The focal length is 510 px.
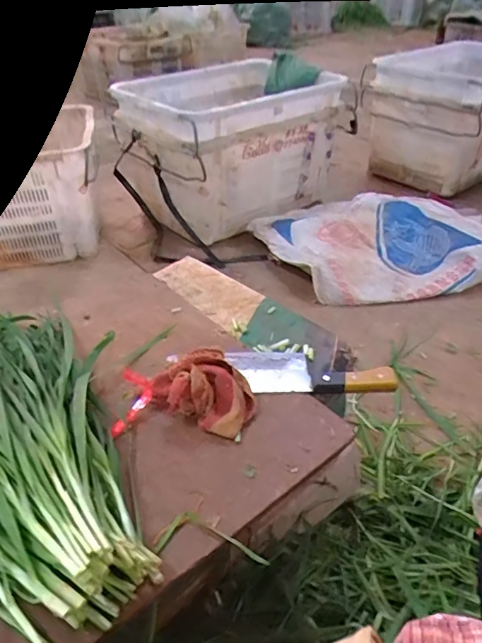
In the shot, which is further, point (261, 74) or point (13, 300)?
point (261, 74)

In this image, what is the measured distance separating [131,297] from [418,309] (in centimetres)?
84.3

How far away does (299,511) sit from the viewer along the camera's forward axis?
69.8cm

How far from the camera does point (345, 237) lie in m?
1.461

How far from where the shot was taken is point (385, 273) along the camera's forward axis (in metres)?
1.380

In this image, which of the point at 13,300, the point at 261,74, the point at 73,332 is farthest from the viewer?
the point at 261,74

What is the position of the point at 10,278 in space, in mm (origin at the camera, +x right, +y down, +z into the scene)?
(-648, -123, 1429)

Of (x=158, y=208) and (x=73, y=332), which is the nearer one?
(x=73, y=332)

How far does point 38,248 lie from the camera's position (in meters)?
1.440

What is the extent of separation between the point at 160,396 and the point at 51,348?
6.86 inches

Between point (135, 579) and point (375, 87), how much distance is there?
71.29 inches

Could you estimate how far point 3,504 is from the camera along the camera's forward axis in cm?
40.7

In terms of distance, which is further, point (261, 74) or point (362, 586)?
point (261, 74)

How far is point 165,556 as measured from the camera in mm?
435

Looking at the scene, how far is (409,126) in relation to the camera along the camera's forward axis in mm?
1750

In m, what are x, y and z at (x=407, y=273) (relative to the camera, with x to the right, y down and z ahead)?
(0.451, -0.131, 1.374)

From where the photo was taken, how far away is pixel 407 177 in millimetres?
1841

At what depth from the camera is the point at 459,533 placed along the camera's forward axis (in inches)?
31.75

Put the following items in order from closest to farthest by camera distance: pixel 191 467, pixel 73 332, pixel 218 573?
pixel 191 467 → pixel 218 573 → pixel 73 332

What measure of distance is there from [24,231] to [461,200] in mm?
1402

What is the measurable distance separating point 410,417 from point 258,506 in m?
0.666

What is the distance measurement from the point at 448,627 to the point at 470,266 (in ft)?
3.918

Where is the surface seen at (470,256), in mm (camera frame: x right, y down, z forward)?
(610, -174, 1349)
